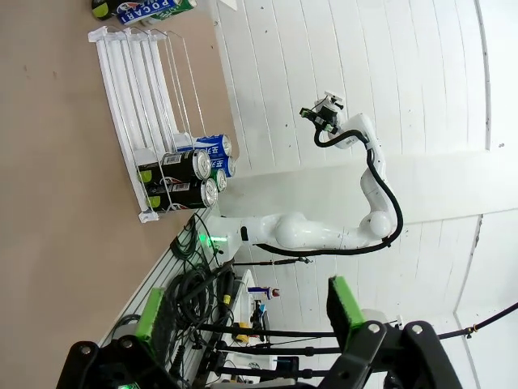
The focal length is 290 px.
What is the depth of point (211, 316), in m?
1.130
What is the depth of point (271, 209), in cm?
231.0
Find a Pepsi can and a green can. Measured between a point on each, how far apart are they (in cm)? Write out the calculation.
Pepsi can: pixel (216, 145), depth ~ 63.9 cm
Green can: pixel (155, 20), depth ~ 56.5 cm
Offset in the image plane ~ 32.7 cm
Depth offset = 63.9 - 56.5 = 7.4 cm
Total distance = sqrt(offset in the image plane**2 + depth offset**2) = sqrt(32.7**2 + 7.4**2) = 33.5 cm
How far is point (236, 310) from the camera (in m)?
1.248
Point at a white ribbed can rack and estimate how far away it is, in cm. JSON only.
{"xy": [130, 52], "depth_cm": 51.8}
